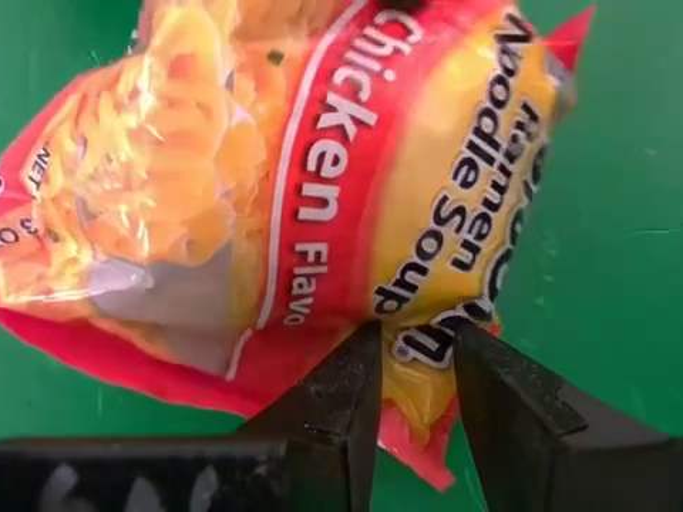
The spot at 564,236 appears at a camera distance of 5.3in.
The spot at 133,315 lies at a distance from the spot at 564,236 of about 4.6in.
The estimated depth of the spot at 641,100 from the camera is 5.8in.
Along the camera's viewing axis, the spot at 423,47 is 3.4in out.
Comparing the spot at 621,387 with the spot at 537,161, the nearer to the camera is the spot at 537,161.
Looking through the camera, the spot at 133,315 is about 3.5in away.
